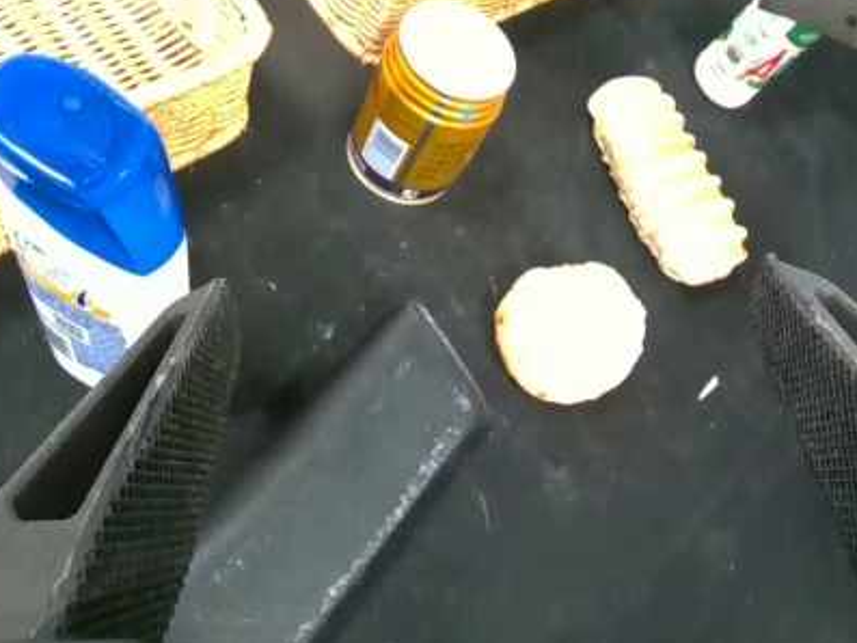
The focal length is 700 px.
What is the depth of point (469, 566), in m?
0.327
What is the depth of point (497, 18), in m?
0.467
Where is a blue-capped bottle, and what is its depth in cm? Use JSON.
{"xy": [85, 190], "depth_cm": 16.6}
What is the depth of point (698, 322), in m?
0.439
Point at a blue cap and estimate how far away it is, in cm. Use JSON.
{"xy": [74, 145], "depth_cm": 16.7}
